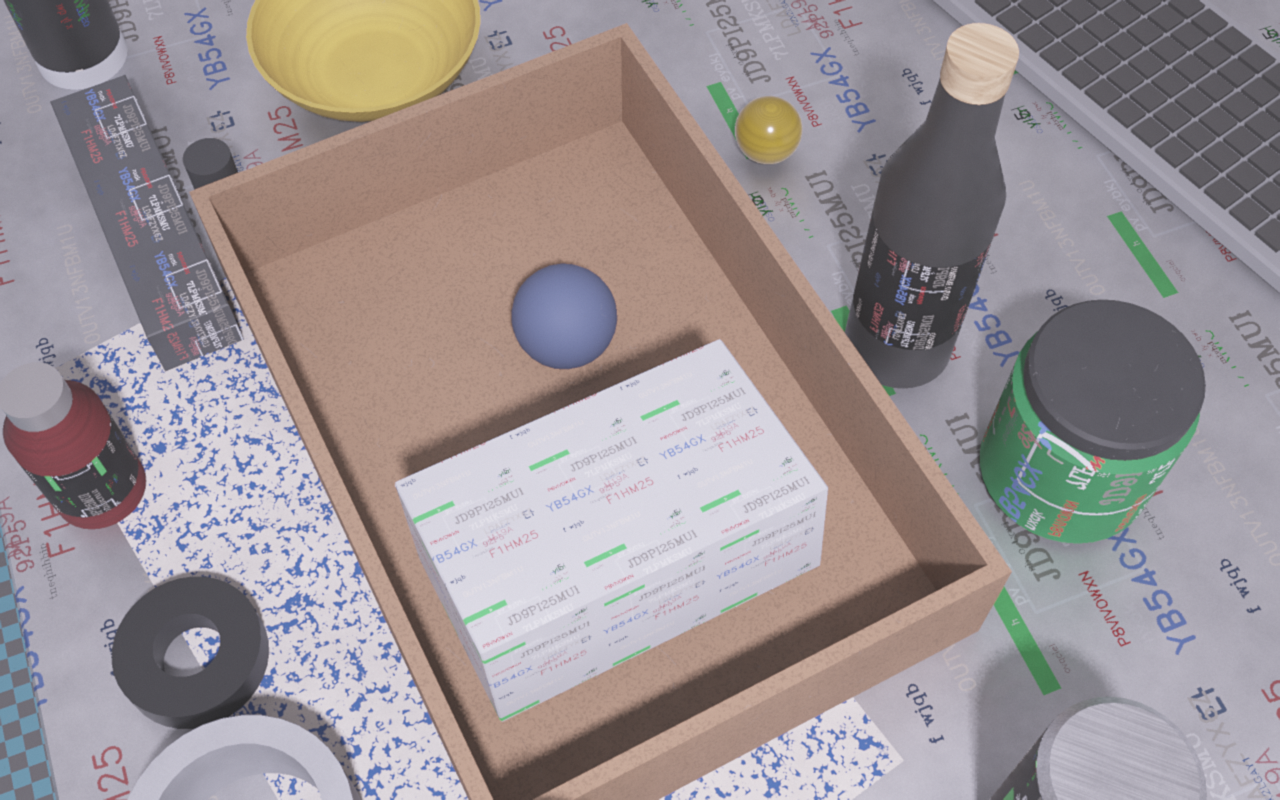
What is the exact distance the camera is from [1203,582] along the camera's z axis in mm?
743

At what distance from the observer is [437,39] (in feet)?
3.001

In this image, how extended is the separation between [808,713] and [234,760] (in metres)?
0.267

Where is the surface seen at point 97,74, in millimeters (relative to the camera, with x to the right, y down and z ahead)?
(-334, -200, 900)

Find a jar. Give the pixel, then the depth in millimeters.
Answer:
[1092,420], 670 millimeters

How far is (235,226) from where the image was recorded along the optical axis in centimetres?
79.7

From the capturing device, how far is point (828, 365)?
0.744m

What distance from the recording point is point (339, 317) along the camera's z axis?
81.7 centimetres

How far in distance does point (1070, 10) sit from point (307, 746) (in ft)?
2.083

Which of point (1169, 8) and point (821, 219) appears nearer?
point (821, 219)

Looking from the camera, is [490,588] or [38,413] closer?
[490,588]

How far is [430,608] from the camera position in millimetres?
731

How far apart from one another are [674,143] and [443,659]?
311mm

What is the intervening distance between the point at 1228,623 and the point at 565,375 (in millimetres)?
364

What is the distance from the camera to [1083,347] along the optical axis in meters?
0.690

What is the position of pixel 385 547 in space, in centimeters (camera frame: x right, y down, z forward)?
(-13.0, 7.5, 74.8)

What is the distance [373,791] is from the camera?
68.9 cm

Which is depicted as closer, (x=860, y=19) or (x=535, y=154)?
(x=535, y=154)
